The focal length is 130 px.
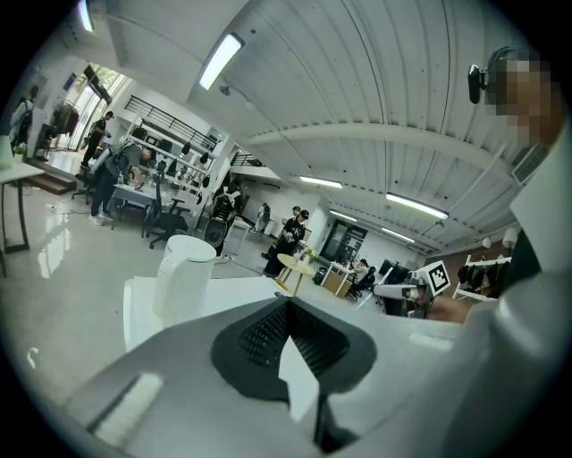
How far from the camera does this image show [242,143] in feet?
10.55

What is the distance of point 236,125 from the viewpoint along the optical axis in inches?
108.38

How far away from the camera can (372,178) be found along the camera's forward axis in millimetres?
2549

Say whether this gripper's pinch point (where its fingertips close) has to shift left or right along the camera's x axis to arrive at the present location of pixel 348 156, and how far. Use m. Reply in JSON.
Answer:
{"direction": "right", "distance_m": 1.175}

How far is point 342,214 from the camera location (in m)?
4.73

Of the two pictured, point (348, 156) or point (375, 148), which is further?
point (348, 156)

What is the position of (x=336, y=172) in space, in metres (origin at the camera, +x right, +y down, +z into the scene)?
(1.206, -1.444, 3.070)

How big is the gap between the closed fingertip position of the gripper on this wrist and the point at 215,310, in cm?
48.0

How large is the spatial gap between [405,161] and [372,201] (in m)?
2.01

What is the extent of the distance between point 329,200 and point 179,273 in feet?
16.57

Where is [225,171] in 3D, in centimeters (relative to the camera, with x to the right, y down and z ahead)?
(-239.1, -231.7, 475.0)

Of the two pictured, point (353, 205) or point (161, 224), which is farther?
point (353, 205)

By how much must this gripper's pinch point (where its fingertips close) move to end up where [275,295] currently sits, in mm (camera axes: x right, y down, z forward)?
(-74, 317, 621)

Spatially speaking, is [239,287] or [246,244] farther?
[246,244]

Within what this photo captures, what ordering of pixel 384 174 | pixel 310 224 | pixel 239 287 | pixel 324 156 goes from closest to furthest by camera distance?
pixel 239 287 → pixel 384 174 → pixel 324 156 → pixel 310 224

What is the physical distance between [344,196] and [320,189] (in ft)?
2.74

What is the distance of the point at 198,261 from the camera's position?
27.2 centimetres

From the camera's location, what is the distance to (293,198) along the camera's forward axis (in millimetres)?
4756

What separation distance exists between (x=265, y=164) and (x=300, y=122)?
2.09 m

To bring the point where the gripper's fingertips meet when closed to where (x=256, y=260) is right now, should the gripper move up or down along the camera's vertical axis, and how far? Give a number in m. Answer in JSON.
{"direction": "down", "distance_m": 0.653}

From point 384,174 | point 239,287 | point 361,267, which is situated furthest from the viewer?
point 361,267

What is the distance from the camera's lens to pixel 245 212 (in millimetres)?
5254

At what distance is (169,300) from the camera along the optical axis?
0.688 feet

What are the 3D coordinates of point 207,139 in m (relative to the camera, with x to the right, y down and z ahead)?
(-4.587, -5.256, 6.306)

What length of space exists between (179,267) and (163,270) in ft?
0.11

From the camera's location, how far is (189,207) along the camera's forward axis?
2.34 m

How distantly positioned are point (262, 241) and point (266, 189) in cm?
205.4
